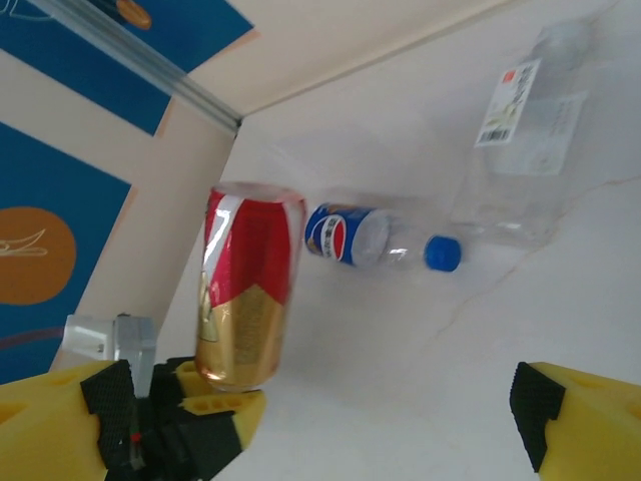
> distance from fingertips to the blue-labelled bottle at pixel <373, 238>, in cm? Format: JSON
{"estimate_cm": 28.7}
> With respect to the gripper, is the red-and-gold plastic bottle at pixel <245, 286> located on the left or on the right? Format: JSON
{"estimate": "left"}
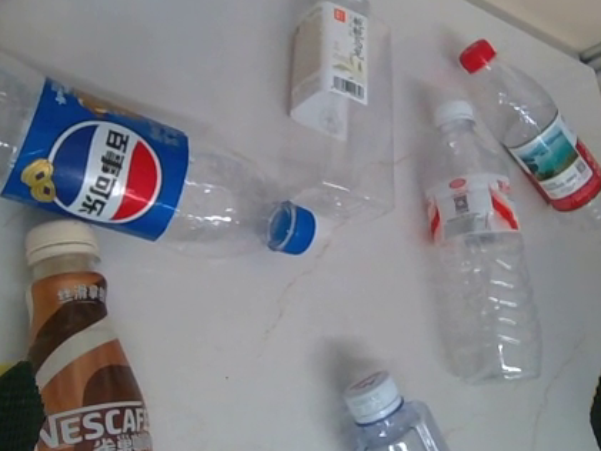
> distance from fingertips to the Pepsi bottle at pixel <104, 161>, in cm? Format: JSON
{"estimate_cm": 19.7}
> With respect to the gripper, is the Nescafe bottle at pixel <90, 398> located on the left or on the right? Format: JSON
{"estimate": "left"}
